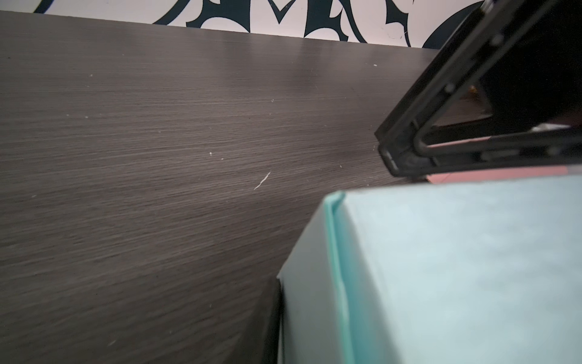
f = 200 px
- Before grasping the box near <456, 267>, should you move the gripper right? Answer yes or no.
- Yes
